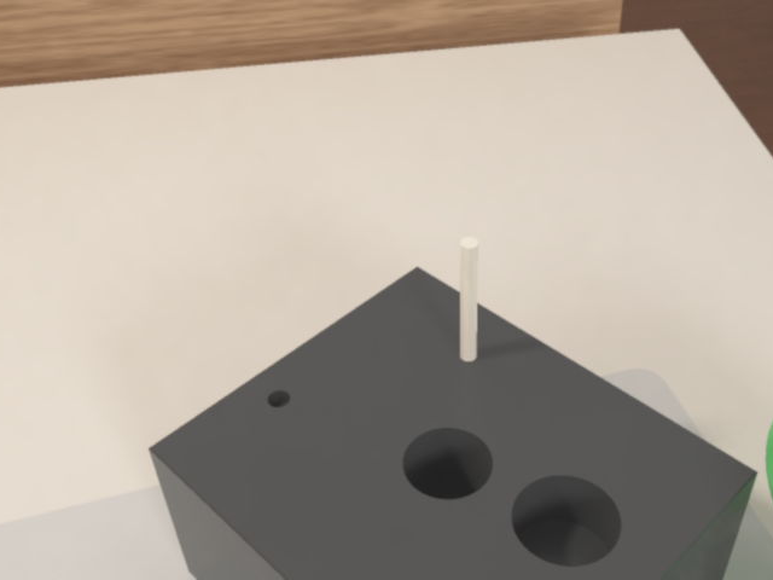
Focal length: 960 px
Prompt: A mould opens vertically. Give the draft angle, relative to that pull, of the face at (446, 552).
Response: 90 deg

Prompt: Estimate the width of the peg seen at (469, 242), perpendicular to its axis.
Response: 5 mm

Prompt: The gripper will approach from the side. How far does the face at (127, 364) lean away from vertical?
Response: 90 deg

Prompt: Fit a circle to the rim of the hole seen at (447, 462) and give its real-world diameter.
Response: 25 mm

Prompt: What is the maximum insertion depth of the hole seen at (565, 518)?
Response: 21 mm

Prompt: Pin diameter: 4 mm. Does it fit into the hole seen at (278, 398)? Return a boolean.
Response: true

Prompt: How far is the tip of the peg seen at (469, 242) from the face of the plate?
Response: 45 mm

